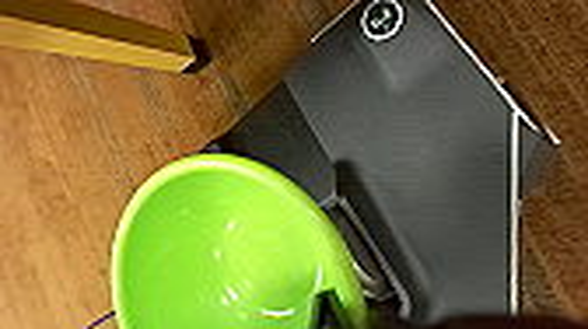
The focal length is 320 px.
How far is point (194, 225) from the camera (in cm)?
15.8
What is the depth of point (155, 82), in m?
1.044
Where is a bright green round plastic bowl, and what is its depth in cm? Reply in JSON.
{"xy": [229, 250], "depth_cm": 16.5}
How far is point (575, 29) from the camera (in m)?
0.527
